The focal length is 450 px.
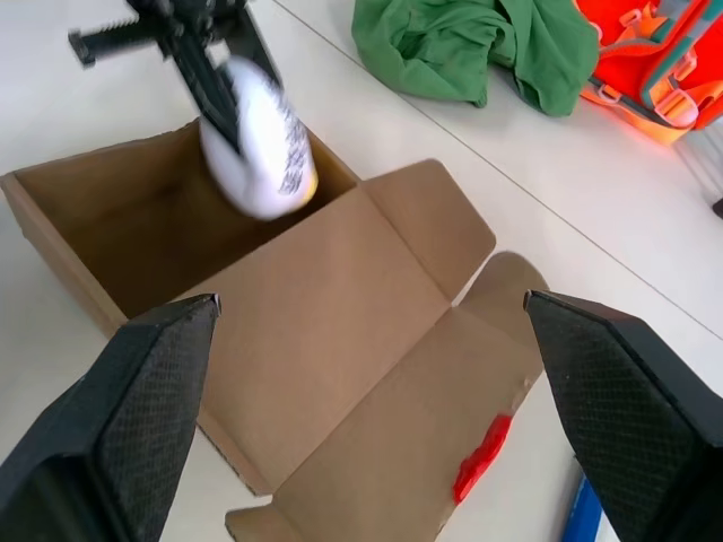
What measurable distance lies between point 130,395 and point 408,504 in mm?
172

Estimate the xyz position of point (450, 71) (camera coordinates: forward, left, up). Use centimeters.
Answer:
(42.8, -9.2, 19.5)

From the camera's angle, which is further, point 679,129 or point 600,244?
point 679,129

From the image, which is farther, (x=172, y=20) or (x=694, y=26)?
(x=694, y=26)

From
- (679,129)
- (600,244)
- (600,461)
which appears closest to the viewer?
(600,461)

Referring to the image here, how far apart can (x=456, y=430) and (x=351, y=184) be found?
14.5cm

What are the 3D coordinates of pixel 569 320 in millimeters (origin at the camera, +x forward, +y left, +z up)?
(84, -41, -9)

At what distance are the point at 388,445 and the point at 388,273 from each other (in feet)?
0.293

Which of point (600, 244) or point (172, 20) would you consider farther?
point (600, 244)

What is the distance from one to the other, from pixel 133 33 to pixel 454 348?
228 mm

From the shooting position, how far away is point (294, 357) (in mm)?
200

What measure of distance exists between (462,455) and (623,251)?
0.271 meters

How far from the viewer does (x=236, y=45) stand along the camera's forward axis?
0.760ft

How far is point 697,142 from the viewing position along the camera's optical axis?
1.761 ft

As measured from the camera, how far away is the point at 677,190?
0.464 meters

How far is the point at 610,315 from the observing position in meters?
0.076

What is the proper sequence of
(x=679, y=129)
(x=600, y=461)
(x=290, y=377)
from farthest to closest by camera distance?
(x=679, y=129), (x=290, y=377), (x=600, y=461)

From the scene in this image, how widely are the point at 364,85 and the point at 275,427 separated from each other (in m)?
0.338

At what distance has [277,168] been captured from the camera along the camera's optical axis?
0.219 metres

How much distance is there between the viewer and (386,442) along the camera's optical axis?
21.0cm

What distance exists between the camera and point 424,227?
0.867 feet

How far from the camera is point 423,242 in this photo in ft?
0.863

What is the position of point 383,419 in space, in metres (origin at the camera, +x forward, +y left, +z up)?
(0.215, -0.014, -0.072)
